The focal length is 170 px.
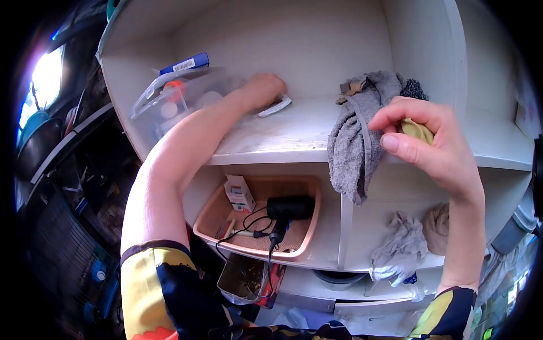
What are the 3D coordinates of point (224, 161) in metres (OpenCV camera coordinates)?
(-0.084, -0.025, 0.248)

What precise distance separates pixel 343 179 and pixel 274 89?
0.260 m

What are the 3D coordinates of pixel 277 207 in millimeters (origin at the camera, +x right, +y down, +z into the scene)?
(-13, 95, 549)

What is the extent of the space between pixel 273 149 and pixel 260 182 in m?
0.432

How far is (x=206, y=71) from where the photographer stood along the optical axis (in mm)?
303

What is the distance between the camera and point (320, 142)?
208 millimetres

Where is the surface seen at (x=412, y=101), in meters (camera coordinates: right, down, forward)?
(0.115, -0.067, 0.109)

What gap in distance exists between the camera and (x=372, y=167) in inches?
6.60

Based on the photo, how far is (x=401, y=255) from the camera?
0.348 m

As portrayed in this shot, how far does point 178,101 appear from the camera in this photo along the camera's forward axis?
0.257m

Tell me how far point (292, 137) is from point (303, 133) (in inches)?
0.79

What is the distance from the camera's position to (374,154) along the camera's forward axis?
16.2 centimetres

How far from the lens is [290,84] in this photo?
0.412m

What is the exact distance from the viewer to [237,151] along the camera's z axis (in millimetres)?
244

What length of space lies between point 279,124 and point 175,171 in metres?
0.185

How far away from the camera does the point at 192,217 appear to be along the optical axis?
504 millimetres

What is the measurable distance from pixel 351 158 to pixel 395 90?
5.01 inches
